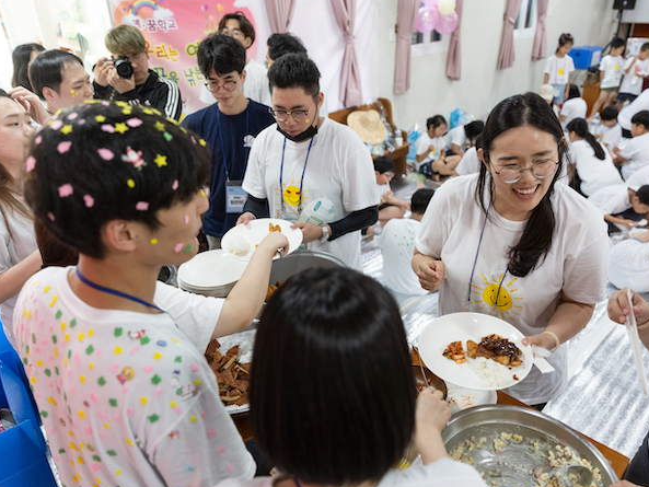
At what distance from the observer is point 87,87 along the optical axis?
2.65 m

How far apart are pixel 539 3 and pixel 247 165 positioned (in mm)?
8410

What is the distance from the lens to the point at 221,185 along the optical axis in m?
2.68

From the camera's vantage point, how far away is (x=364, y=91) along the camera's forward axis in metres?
5.90

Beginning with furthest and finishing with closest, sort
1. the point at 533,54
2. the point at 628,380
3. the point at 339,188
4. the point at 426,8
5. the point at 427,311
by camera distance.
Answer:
the point at 533,54 → the point at 426,8 → the point at 427,311 → the point at 628,380 → the point at 339,188

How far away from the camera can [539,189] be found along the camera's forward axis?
134 centimetres

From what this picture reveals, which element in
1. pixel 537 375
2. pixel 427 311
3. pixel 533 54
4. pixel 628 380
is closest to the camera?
pixel 537 375

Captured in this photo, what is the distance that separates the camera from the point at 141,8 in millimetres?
3761

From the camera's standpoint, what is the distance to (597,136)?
279 inches

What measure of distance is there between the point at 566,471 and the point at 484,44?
25.9ft

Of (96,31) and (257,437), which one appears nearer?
(257,437)

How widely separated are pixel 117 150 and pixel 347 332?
0.46 metres

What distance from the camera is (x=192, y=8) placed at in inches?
156

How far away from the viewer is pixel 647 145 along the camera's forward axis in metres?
5.15

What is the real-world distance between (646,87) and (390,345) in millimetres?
12531

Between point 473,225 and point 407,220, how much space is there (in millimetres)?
1771

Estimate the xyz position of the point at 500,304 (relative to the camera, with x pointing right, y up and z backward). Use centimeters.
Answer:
(64, -22, -153)

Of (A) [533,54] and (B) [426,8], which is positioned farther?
(A) [533,54]

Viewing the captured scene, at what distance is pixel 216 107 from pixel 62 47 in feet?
7.06

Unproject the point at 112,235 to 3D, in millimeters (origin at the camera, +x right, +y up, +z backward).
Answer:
(-351, 12, -735)

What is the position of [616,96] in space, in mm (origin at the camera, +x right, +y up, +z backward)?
(6328, 3174, -9132)

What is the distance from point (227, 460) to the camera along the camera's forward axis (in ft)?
2.80

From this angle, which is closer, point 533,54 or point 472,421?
point 472,421
